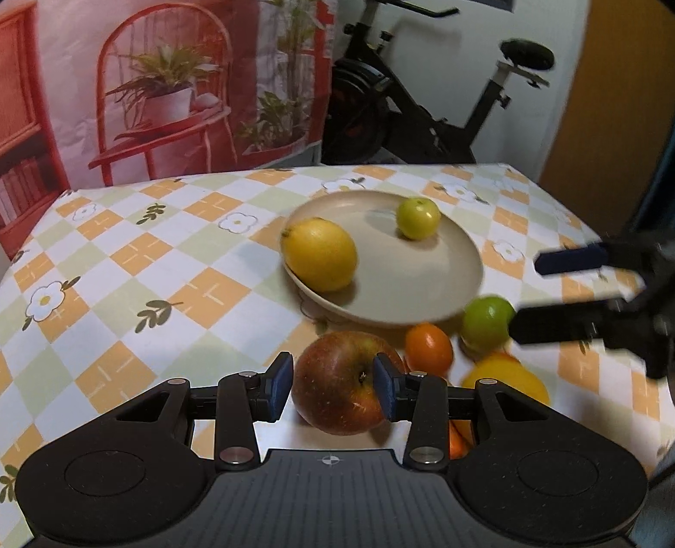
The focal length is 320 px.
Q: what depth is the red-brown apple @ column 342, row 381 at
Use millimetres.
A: 145 millimetres
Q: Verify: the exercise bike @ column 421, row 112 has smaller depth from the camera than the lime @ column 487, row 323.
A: No
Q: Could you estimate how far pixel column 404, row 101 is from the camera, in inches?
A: 44.7 inches
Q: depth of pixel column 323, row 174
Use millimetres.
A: 456 millimetres
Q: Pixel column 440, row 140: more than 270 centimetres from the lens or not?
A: No
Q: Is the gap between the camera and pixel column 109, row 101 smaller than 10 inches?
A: No
